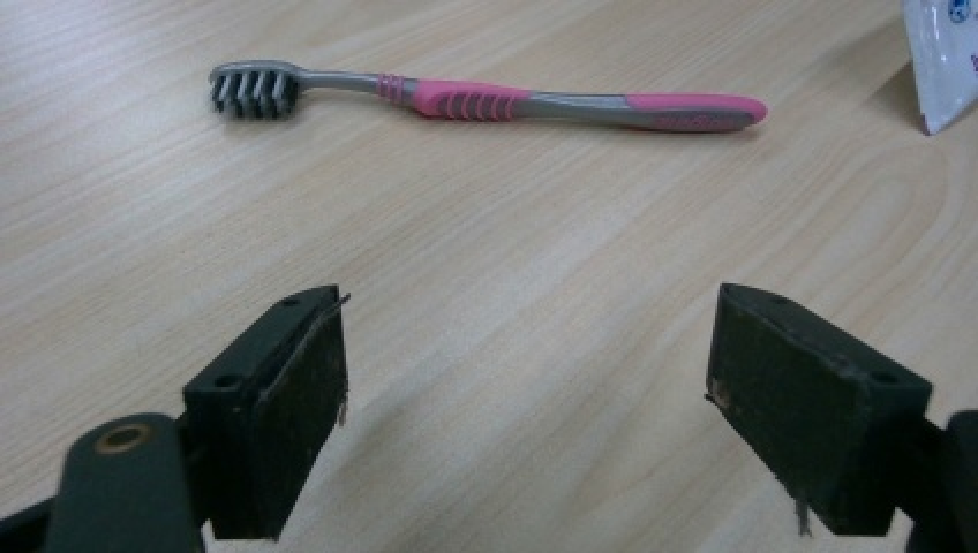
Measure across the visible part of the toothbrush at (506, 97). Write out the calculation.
Real span: about 18.3 cm
Edge pixels: (212, 87), (763, 106)
Span in pixels = sqrt((763 - 212)^2 + (106 - 87)^2) = 551 px
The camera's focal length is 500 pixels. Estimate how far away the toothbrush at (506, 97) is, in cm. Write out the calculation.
Distance from the camera = focal length * real span / span in pixels = 500 * 18.3 / 551 = 16.6 cm
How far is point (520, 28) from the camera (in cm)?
19.9
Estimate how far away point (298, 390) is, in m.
0.076
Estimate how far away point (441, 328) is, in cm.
13.1
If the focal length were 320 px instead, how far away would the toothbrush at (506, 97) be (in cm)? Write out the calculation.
Distance from the camera = focal length * real span / span in pixels = 320 * 18.3 / 551 = 10.6 cm
